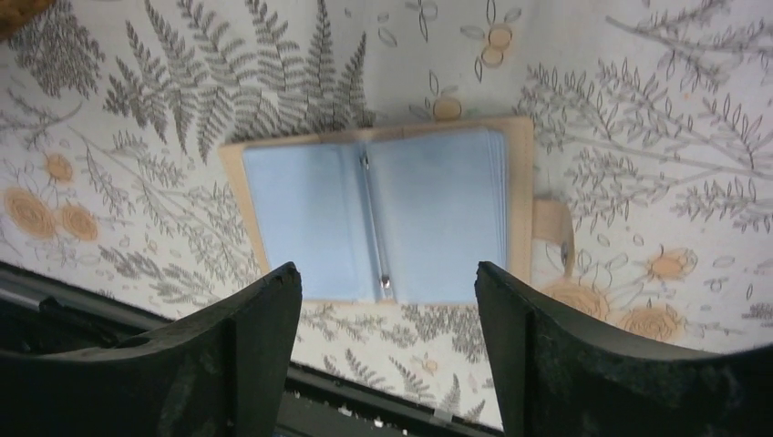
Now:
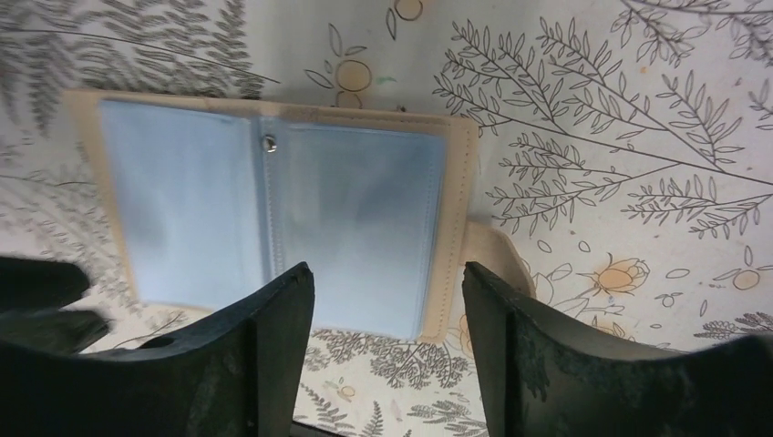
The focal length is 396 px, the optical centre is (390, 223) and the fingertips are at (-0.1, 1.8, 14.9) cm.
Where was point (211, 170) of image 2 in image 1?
[323, 187]
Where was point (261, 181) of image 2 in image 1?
[363, 192]
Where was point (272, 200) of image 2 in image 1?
[372, 206]
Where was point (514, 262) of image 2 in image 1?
[575, 254]
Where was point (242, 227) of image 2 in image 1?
[351, 228]
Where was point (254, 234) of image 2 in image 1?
[362, 233]
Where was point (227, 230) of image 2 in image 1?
[338, 232]
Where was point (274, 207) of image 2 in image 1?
[374, 210]
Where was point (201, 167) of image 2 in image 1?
[316, 185]
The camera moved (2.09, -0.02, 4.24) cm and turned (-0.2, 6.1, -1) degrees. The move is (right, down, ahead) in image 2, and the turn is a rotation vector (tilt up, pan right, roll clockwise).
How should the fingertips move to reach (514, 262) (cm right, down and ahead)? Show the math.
Match in image 1: (575, 254)
Lens distortion: small, but the point shifts too little to triangulate reliably
Depth by eye ≈ 15.8 cm
Right of the camera = (x - centre x) · depth / focal length = (514 - 390) · 15.8 / 396 = 4.9 cm
Down from the camera = (y - centre y) · depth / focal length = (262 - 223) · 15.8 / 396 = 1.6 cm
Offset = (right, down, depth) - fingertips = (4.9, 1.6, 15.8) - (-0.1, 1.8, 14.9) = (5.0, -0.2, 0.9) cm
Between the fingers? no
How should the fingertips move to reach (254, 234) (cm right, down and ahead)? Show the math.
Match in image 1: (362, 233)
Lens distortion: small
Without the rotation = (362, 233) rotated by (0.2, -6.1, 1) degrees = (319, 231)
Shift in x = 319 - 254 = 65 px
Pixels from centre = 319 - 390 = -71 px
Depth = (focal length · move right - pixels from centre · move ahead) / shift = (396 · 2.09 - (-71) · 4.24) / 65 = (827.64 - (-301.04)) / 65 = 1128.68 / 65 = 17.4 cm
Right of the camera = (x - centre x) · depth / focal length = (254 - 390) · 17.4 / 396 = -6.0 cm
Down from the camera = (y - centre y) · depth / focal length = (234 - 223) · 17.4 / 396 = 0.5 cm
Offset = (right, down, depth) - fingertips = (-6.0, 0.5, 17.4) - (-0.1, 1.8, 14.9) = (-5.9, -1.3, 2.5) cm
Between the fingers? no
